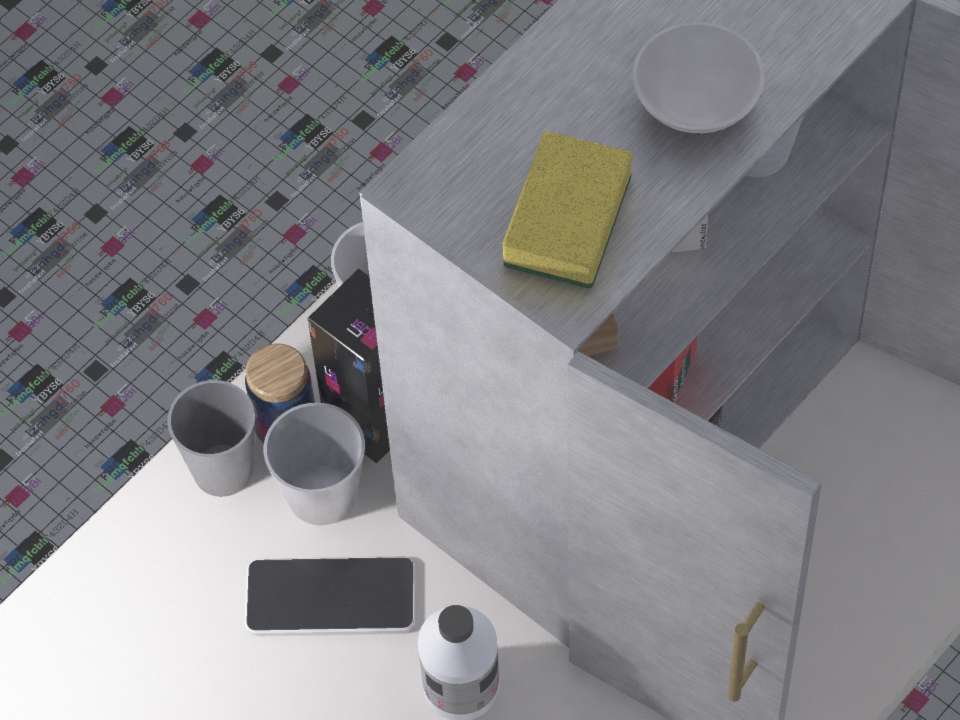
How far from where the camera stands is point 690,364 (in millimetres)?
2558

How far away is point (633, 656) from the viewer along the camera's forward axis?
2522 millimetres

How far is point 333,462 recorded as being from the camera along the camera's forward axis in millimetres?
2719

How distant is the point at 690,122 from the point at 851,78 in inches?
10.13

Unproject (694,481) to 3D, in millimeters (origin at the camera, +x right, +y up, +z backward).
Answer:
(160, -91, -2183)

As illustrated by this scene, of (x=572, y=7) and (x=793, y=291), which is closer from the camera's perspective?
(x=572, y=7)

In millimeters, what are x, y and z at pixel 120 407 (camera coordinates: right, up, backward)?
(-469, -62, -3807)

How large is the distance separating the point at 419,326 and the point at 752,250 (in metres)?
0.290

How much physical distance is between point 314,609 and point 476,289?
1.793ft

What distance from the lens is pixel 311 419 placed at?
2670 millimetres

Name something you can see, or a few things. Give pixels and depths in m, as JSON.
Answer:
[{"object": "cup", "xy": [316, 460], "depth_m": 2.719}, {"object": "bottle", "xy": [459, 662], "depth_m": 2.508}]

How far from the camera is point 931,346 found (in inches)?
106.99

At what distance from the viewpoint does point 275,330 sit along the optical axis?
12.656 feet

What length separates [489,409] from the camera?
2.355 metres

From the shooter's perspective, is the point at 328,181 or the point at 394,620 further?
the point at 328,181

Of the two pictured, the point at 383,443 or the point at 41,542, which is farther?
the point at 41,542

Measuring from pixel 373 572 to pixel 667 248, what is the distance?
1.942 ft

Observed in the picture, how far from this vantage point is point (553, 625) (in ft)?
8.581
